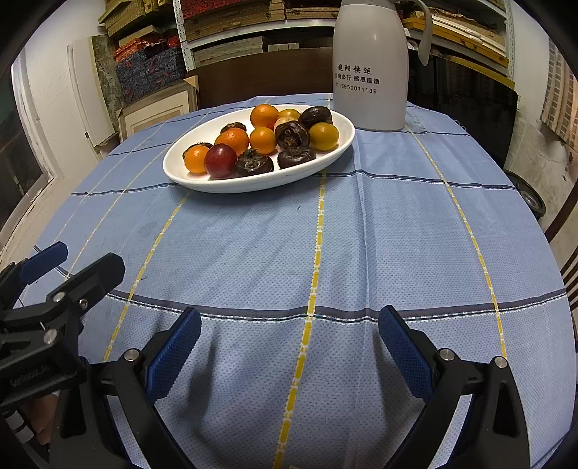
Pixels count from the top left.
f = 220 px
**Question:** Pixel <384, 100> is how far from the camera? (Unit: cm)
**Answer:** 27.8 centimetres

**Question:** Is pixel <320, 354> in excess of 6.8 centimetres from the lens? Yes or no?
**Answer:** Yes

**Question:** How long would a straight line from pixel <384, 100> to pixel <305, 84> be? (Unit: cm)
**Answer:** 84.1 centimetres

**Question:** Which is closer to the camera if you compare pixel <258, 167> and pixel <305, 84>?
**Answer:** Pixel <258, 167>

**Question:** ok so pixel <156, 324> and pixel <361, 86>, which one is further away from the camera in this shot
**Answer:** Pixel <361, 86>

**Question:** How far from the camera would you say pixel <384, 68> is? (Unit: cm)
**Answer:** 23.6 centimetres

